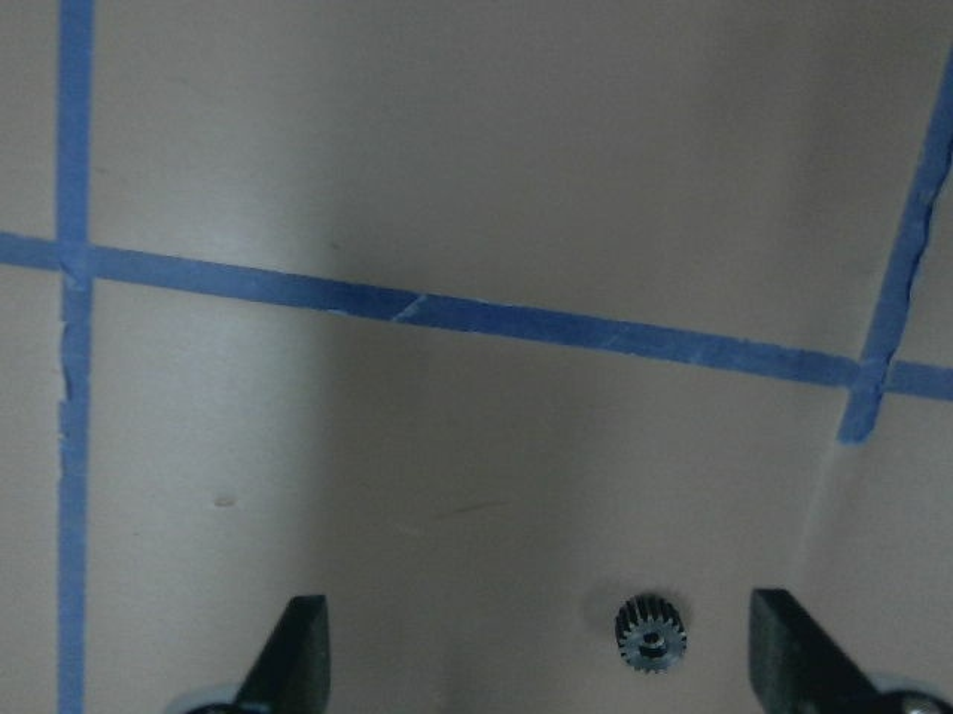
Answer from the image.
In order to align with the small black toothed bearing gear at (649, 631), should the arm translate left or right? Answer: Right.
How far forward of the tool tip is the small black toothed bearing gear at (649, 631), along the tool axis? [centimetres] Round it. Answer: ~5 cm.
